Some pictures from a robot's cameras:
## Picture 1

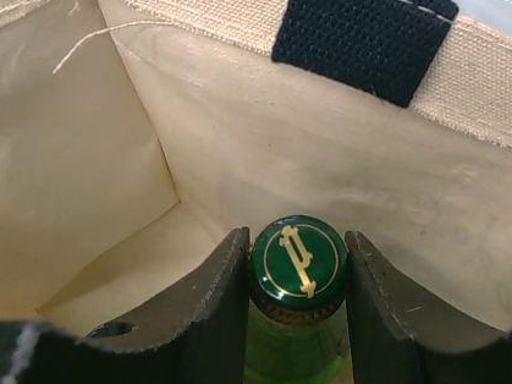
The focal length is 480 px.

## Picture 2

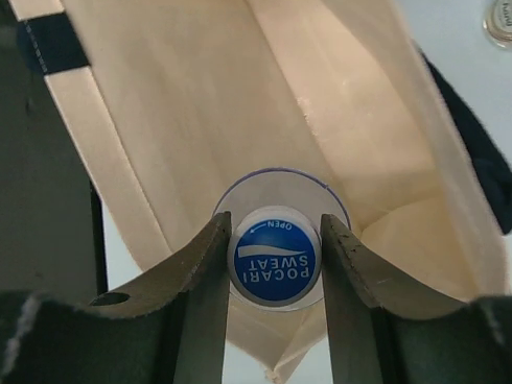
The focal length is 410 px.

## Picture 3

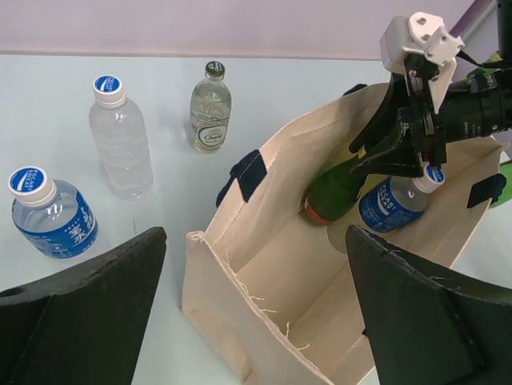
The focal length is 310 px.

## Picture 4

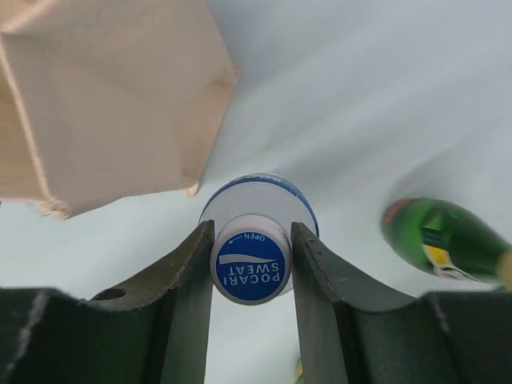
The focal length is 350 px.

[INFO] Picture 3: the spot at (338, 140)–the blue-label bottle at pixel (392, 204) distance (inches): 4
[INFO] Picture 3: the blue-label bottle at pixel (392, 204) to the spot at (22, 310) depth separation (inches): 13
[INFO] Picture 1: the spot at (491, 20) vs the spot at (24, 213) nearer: spot at (24, 213)
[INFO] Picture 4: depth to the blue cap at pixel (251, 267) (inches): 5
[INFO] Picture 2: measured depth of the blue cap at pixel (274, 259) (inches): 5
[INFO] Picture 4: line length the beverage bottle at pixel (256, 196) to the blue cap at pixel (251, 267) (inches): 2
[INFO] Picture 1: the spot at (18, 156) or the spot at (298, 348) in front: spot at (298, 348)
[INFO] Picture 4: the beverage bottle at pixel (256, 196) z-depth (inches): 6
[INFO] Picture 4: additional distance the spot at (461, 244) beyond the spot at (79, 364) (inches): 8
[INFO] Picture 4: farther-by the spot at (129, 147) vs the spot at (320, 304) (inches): 5
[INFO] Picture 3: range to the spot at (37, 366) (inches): 3
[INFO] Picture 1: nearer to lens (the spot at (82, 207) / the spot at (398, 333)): spot at (398, 333)
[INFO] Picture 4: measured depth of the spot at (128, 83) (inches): 8
